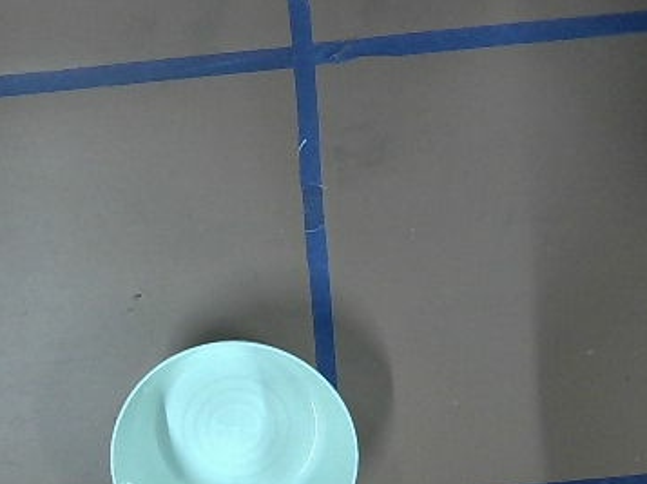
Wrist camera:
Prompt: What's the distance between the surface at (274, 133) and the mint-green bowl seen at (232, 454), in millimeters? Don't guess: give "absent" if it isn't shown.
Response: about 169 mm

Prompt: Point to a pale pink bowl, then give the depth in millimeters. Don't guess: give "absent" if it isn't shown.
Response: absent

